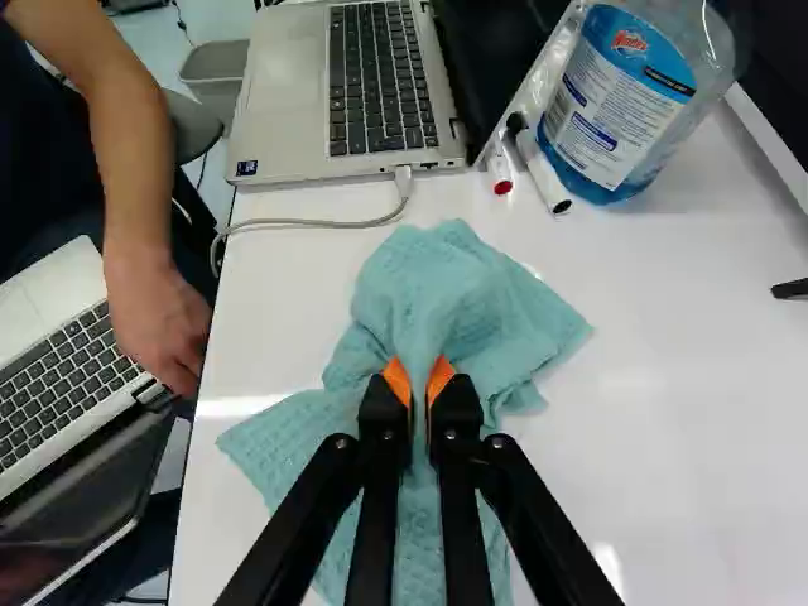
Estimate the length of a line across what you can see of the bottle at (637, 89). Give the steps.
Physical size ~ 10.0 cm
Edge pixels: (570, 61), (704, 117)
Apparent size = sqrt((704 - 570)**2 + (117 - 61)**2) = 145 px
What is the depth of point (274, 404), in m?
0.20
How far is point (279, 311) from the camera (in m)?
0.23
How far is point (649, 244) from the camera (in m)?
0.26
